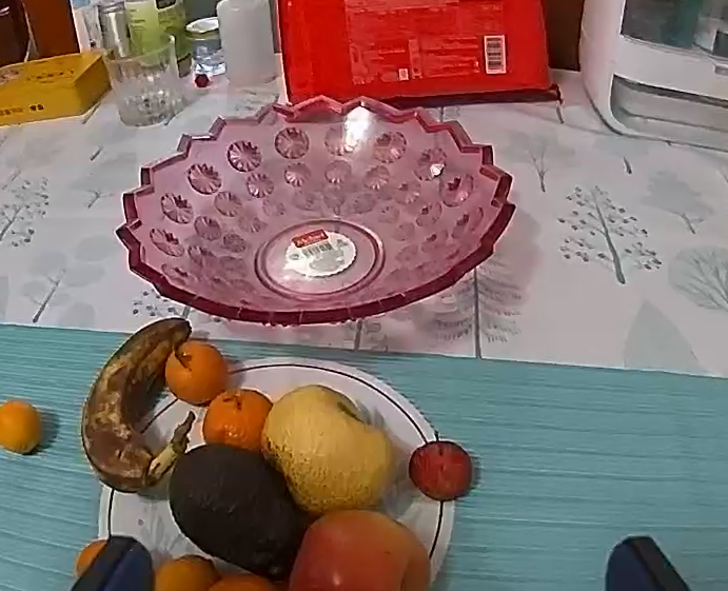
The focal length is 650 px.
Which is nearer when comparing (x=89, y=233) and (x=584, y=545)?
(x=584, y=545)

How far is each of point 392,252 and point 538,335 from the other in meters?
0.130

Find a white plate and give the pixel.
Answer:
[408,507]

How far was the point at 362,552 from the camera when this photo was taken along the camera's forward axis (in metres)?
0.262

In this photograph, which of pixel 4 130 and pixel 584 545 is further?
pixel 4 130

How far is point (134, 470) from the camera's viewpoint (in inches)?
12.58

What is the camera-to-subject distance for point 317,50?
620mm

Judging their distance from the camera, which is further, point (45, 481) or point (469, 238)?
point (469, 238)

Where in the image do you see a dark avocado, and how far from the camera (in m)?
[234, 504], 0.289 m

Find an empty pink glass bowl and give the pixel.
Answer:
[318, 204]

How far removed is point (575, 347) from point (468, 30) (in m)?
0.376

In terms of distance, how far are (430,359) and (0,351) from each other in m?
0.322

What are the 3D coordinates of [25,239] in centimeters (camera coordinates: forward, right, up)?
(53.8, -31.3, 5.8)

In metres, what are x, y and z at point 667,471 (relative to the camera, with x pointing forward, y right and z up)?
(0.346, 0.183, -0.103)

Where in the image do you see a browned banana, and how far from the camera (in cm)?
(119,416), 35.3 cm

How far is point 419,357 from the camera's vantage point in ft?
1.373

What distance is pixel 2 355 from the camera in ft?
1.422

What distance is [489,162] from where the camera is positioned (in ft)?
1.542

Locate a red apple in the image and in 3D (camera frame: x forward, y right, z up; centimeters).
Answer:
(362, 577), at (25.4, -0.1, -11.9)

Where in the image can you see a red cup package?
[415, 25]

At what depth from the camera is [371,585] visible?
0.253 m

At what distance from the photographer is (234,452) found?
0.309 meters

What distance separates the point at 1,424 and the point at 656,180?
1.931 ft
